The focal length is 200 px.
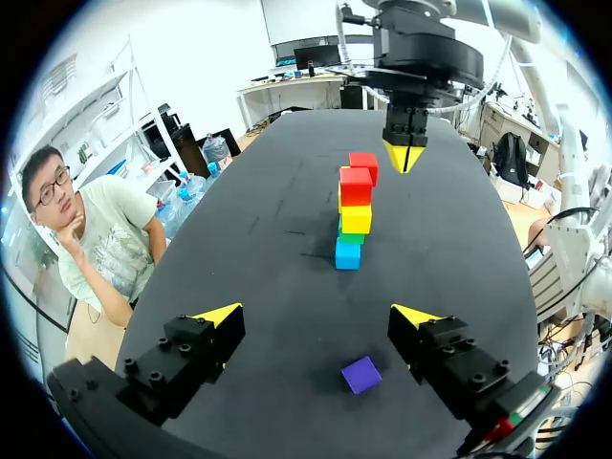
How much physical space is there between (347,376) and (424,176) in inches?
15.23

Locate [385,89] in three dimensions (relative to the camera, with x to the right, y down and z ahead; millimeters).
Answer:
(64, -130, 139)

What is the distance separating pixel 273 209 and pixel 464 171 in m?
0.45

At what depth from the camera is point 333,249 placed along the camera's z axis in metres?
0.28

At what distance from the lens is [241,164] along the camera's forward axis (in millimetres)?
485

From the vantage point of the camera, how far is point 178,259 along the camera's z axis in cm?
30.6

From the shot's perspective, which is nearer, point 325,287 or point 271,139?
point 325,287

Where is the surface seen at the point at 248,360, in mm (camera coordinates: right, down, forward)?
(-80, 150, 196)

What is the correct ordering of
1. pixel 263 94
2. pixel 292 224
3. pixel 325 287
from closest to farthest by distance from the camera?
pixel 325 287 < pixel 292 224 < pixel 263 94

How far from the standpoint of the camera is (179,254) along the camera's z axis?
31.3 cm

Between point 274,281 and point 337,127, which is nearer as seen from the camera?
point 274,281

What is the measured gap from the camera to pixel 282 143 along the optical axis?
53.2 cm

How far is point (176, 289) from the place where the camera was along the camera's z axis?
26.7 cm

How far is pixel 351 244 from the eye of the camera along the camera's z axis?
0.795ft

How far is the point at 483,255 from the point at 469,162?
1.022 ft

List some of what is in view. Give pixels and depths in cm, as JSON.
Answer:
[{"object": "red cubes", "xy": [357, 185], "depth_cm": 18.9}, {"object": "purple cube", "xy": [360, 374], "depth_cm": 15.5}]

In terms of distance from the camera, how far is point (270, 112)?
2.95 m

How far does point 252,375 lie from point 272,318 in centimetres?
7.7
